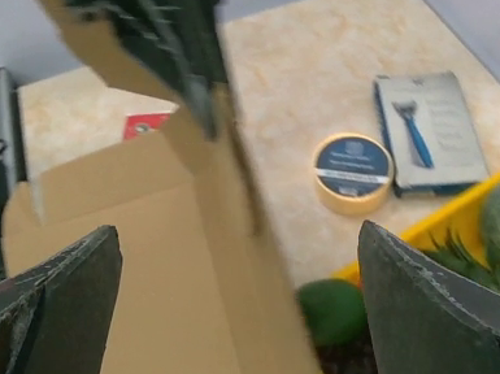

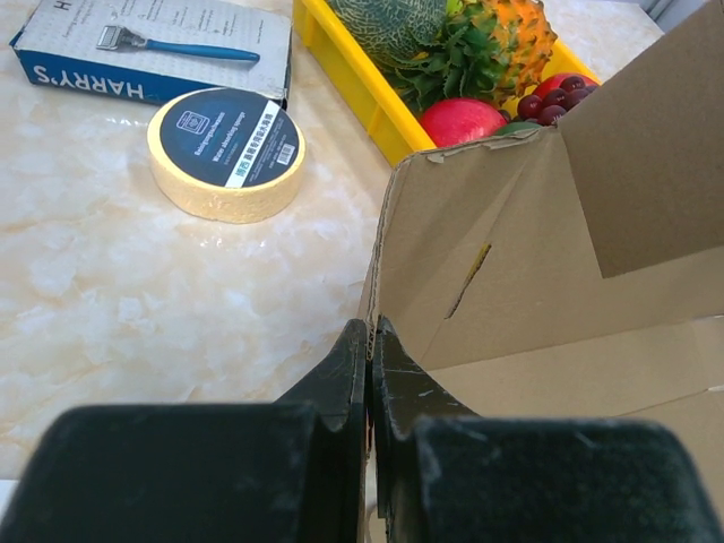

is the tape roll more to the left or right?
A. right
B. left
B. left
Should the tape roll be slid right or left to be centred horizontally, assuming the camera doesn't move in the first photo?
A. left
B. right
A. left
